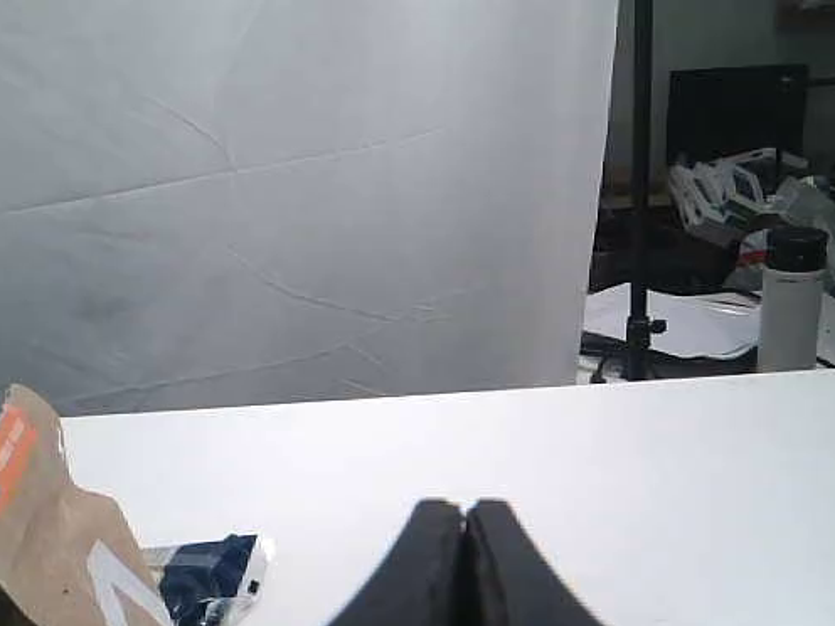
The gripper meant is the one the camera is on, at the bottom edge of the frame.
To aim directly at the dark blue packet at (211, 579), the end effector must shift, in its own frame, down.
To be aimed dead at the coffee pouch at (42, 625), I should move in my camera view down.
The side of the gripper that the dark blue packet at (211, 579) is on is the left.
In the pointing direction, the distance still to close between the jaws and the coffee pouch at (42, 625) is 10.9 cm.
